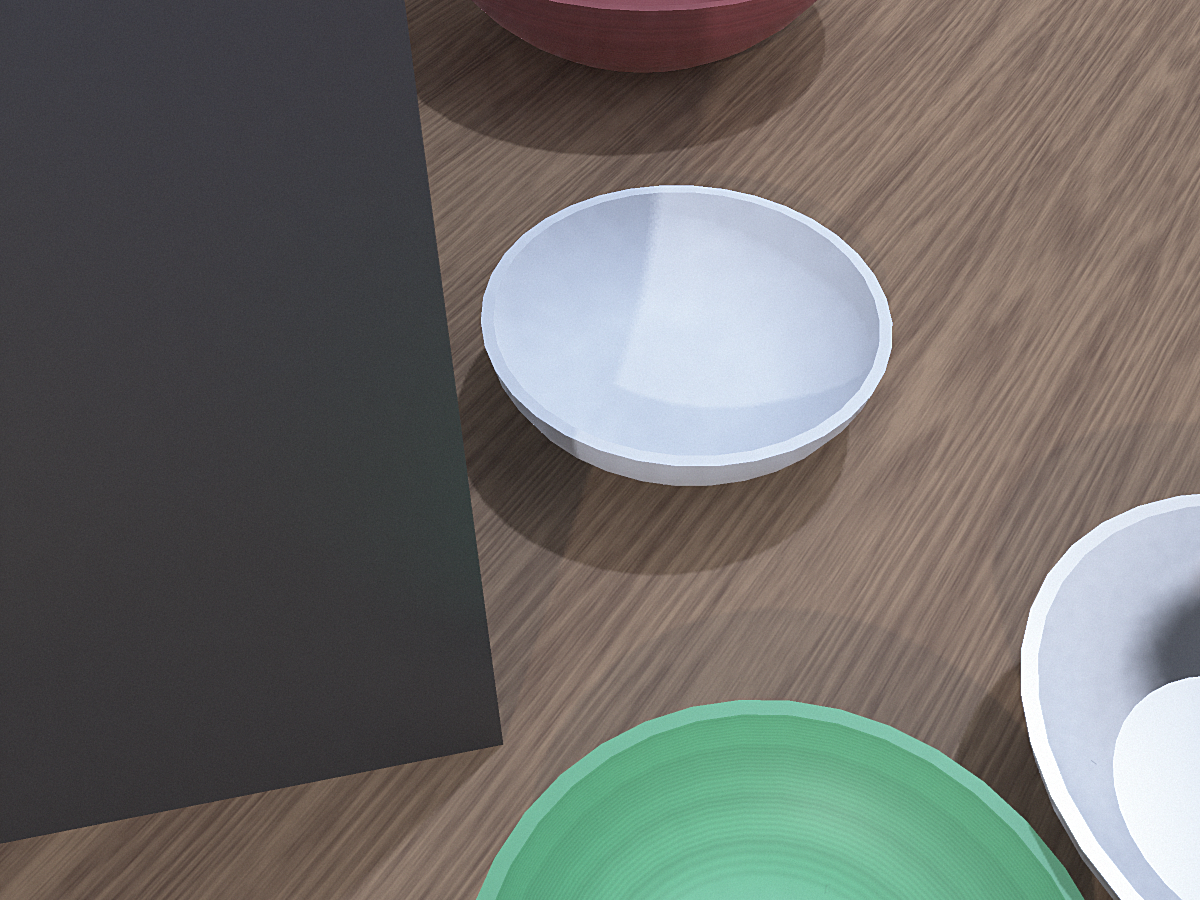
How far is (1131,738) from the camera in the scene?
23.2cm

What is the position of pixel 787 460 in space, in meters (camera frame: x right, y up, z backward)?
(0.041, -0.002, -0.252)

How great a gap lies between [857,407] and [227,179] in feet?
0.55

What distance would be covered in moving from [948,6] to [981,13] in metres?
0.01

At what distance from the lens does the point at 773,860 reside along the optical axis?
0.702 ft

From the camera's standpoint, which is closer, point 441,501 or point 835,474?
point 441,501

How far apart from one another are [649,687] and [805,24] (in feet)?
0.92

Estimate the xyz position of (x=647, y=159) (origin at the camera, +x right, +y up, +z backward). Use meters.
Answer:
(0.015, 0.093, -0.367)

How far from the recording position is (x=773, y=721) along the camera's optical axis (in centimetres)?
21.2

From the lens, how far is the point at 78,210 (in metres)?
0.12

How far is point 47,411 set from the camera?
14.2 cm

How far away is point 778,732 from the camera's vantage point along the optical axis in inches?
8.38

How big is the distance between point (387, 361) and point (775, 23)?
26.4 centimetres

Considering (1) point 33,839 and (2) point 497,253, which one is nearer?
(1) point 33,839

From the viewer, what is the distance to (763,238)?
308mm

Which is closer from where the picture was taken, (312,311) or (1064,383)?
(312,311)

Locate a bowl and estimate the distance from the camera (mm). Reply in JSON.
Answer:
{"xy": [686, 333], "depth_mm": 308}

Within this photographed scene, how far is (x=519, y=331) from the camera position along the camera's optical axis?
11.45 inches
